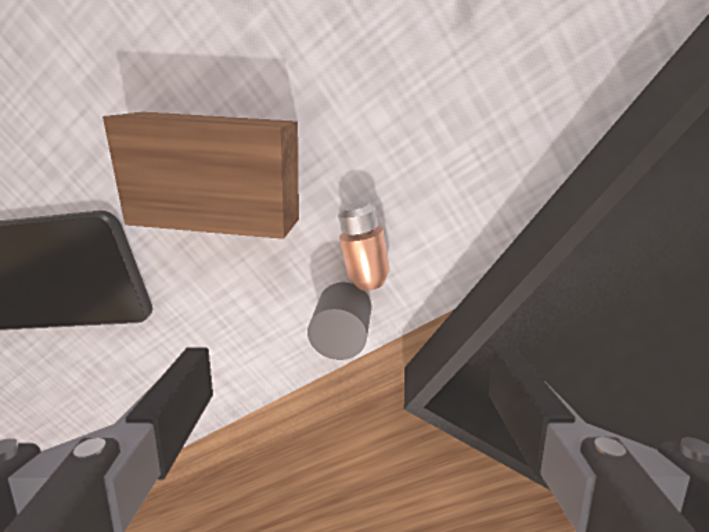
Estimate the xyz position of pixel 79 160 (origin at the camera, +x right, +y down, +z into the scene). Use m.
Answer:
(-0.146, -0.056, 0.213)

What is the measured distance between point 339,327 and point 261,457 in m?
0.155

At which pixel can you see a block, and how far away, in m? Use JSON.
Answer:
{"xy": [205, 172], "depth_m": 0.177}

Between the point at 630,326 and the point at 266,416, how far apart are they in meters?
0.227

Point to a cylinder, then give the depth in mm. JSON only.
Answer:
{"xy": [339, 322], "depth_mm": 200}

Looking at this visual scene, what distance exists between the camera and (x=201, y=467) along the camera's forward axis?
30.5 centimetres

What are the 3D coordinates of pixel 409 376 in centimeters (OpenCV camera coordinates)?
(3.1, 6.3, 23.0)

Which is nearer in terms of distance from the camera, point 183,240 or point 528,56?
point 528,56

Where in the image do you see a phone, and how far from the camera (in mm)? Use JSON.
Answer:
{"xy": [68, 273], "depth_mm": 234}

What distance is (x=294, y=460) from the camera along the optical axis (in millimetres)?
290

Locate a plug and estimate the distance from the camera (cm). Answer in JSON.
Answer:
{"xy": [363, 245], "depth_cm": 19.0}

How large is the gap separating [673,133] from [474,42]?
83 millimetres

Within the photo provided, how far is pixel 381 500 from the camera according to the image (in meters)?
0.297

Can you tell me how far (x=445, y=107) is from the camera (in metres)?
0.181

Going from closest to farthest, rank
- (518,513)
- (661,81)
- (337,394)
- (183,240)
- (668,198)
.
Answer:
(661,81) < (668,198) < (183,240) < (337,394) < (518,513)

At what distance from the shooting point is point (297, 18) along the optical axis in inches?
6.84

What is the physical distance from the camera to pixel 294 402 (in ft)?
0.875

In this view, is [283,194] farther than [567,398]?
No

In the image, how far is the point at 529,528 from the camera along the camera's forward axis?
0.290m

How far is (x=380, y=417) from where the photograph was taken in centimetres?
26.3

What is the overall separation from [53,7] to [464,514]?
0.386 meters
